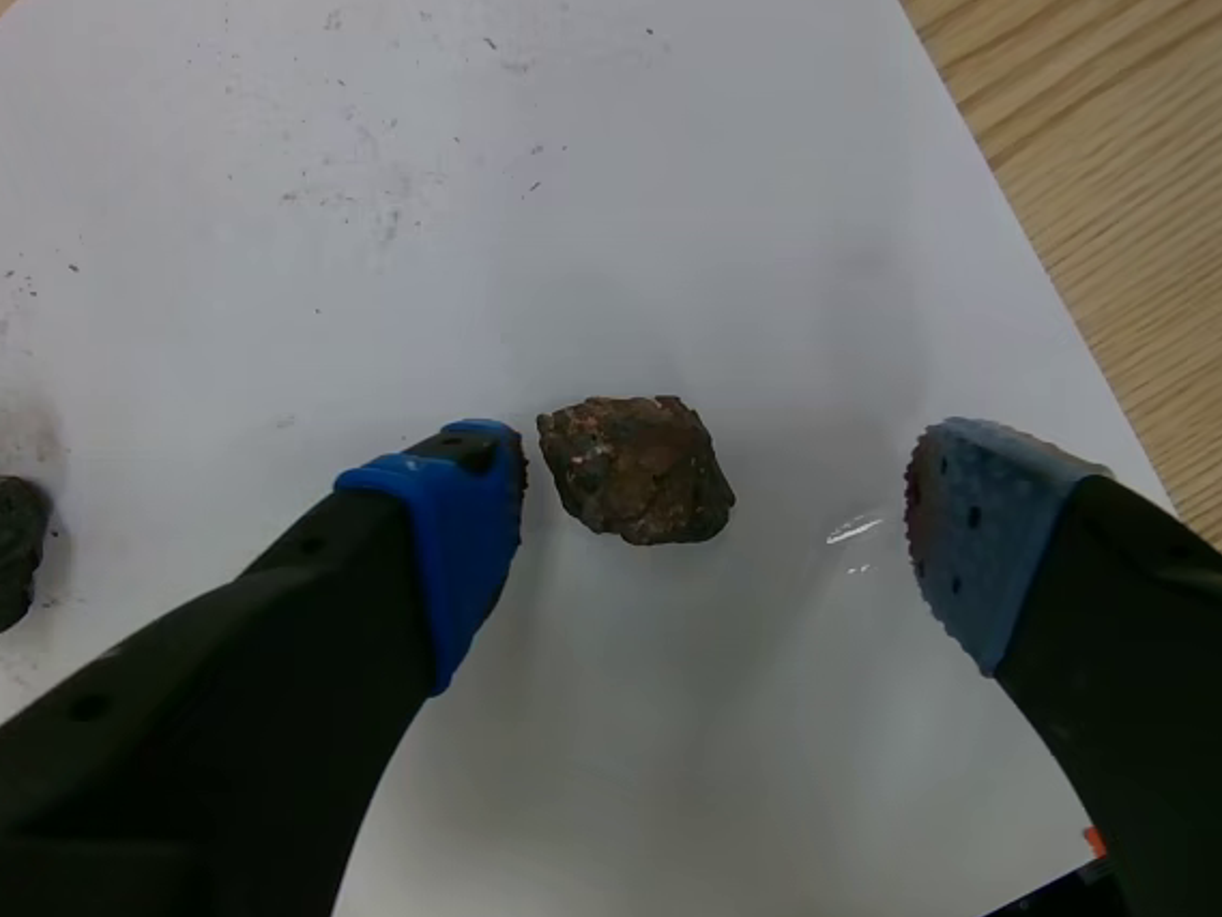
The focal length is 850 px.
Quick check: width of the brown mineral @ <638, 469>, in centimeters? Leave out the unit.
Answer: 2.2
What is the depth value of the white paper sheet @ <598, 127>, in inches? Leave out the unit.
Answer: 4.2
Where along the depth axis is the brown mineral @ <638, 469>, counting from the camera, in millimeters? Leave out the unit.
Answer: 105
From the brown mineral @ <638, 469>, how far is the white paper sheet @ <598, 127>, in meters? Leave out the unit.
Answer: 0.043
